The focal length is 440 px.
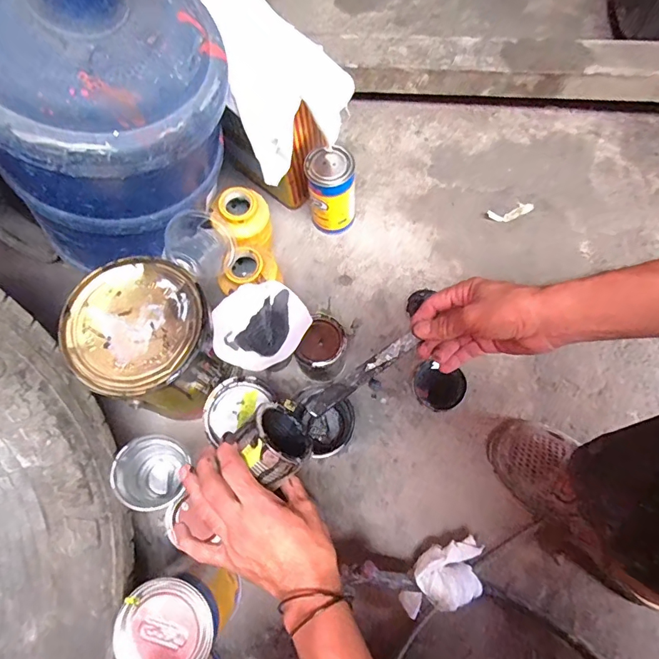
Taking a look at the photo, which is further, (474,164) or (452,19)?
(452,19)

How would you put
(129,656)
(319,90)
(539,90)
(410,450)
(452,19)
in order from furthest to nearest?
(452,19) → (539,90) → (410,450) → (319,90) → (129,656)

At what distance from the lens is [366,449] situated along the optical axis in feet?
2.112

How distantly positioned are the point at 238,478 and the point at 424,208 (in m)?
0.549

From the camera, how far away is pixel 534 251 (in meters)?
0.742

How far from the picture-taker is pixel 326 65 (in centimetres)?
54.9

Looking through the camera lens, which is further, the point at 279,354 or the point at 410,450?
the point at 410,450

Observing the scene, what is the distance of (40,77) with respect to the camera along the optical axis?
1.219ft

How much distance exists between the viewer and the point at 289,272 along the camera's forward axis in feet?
2.451

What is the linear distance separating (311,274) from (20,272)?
60.7 centimetres

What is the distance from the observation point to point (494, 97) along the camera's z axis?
0.767m

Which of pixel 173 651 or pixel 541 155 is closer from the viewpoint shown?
pixel 173 651

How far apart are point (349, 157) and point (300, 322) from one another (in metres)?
0.272

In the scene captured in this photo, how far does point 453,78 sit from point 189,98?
1.700 ft

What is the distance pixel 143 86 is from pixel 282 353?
11.80 inches

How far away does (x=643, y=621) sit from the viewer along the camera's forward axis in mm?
563

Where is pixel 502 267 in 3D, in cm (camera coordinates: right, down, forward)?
(28.4, -10.1, 73.1)

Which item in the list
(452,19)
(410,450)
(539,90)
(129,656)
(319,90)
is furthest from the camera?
(452,19)

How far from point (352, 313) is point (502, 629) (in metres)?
0.474

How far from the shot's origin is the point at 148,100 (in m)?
0.395

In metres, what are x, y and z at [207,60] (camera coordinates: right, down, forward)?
(-0.118, -0.262, 0.433)

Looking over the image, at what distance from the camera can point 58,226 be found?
20.54 inches

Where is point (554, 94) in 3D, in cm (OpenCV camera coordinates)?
(37.8, -39.3, 74.4)
